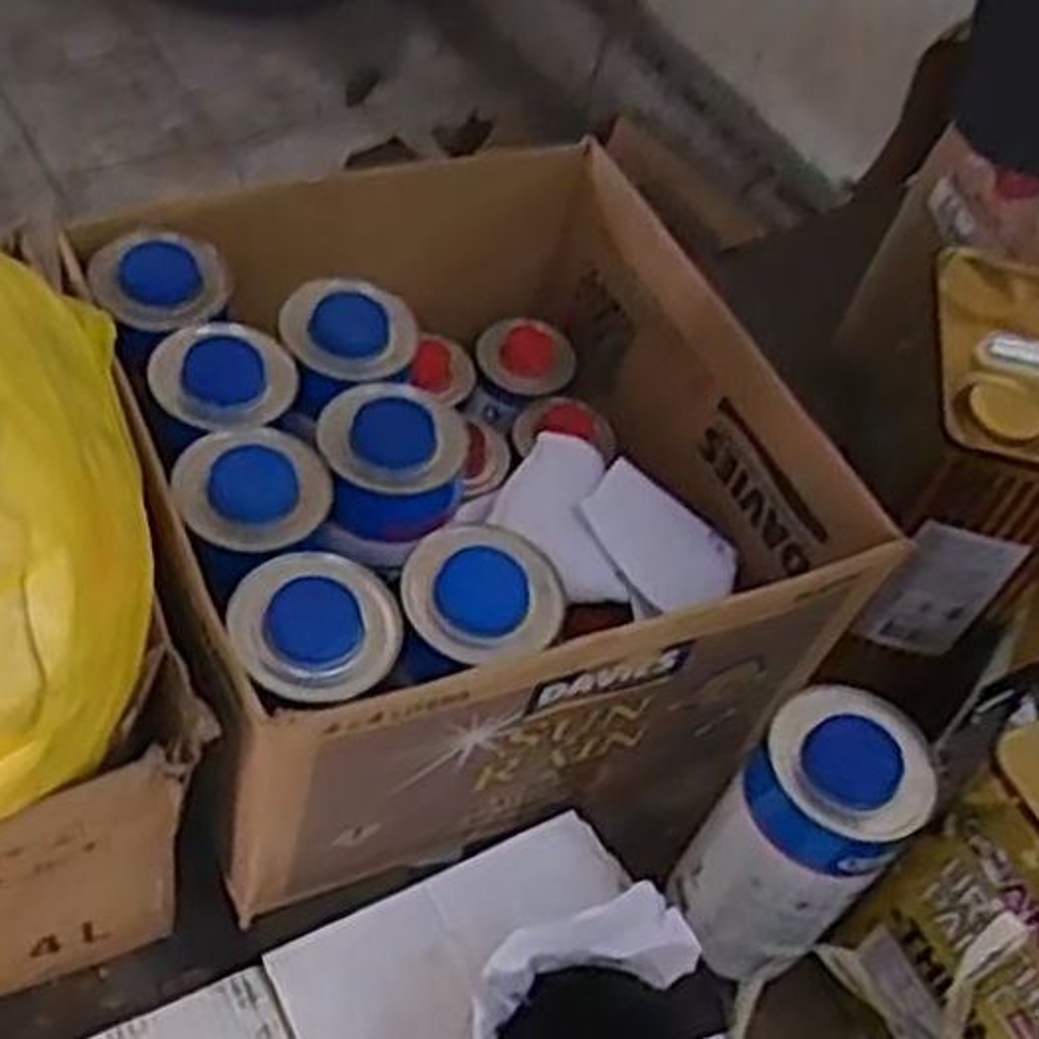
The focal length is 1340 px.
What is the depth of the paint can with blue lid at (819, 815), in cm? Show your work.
Opposite edges: (918, 726), (705, 962)
Actual span ≈ 16.9 cm
Apparent span = √((918 - 705)² + (962 - 726)²) = 318 px
Depth = focal length × actual span / apparent span = 1340 × 16.9 / 318 = 71.2 cm
